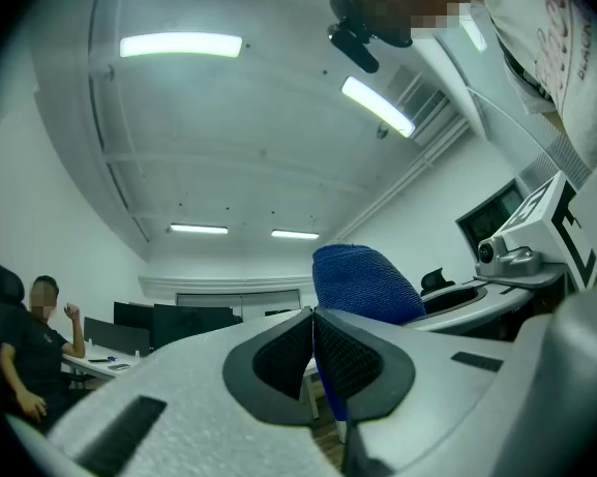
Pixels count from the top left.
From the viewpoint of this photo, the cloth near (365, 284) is 11 cm away.
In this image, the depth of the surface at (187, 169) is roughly 230 cm.
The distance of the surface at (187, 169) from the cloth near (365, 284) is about 320 cm.
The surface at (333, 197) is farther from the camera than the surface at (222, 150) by 126 cm.
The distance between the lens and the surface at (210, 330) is 103 cm.
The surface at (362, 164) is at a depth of 271 cm.
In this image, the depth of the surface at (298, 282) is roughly 447 cm.
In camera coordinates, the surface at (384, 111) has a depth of 126 cm.
